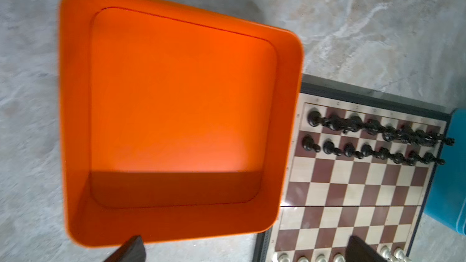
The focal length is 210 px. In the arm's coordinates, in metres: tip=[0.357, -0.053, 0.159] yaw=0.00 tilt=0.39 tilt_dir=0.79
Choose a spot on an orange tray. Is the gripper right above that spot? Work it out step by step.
Orange tray: at (176, 127)
Spot straight below the gripper: (205, 147)
Gap right in the picture ≈ -0.030 m
Gap up in the picture ≈ 0.023 m
Picture right, in the arm's axes = (cos(yaw), sin(yaw)) = (cos(0.00), sin(0.00)) = (1.000, 0.000)
Picture up, in the arm's axes = (-sin(yaw), cos(yaw)) = (0.000, 1.000)
Move = gap right × picture right + gap up × picture up = -0.030 × (1.000, 0.000) + 0.023 × (0.000, 1.000) = (-0.030, 0.023) m
Goal = tip + move = (0.357, -0.053) + (-0.030, 0.023) = (0.327, -0.030) m
Length of the move = √((-0.030)² + 0.023²) = 0.038 m
Lined up (within 0.02 m)? 0.038 ≥ 0.02, so no
